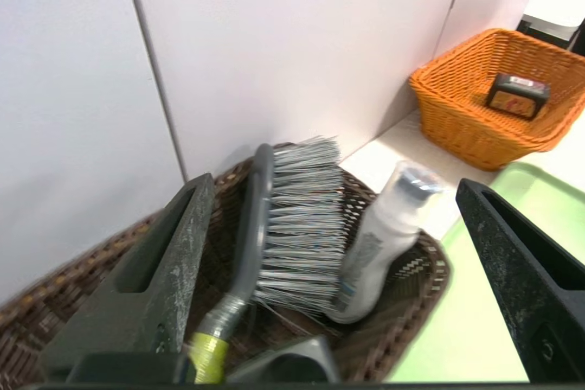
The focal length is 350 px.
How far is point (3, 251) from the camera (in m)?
0.206
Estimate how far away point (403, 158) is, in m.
0.498
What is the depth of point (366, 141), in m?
0.507
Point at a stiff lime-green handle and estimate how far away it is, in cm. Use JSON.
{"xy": [208, 351], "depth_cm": 21.0}
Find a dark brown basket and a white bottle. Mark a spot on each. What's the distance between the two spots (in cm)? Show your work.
Dark brown basket: at (3, 343), depth ≈ 21.8 cm
White bottle: at (391, 218), depth ≈ 25.3 cm
Gap across the image ≈ 26.3 cm
Depth gap = 25.3 - 21.8 = 3.5 cm
Distance = √(gap across the image² + depth gap²) = √(26.3² + 3.5²) = 26.5 cm
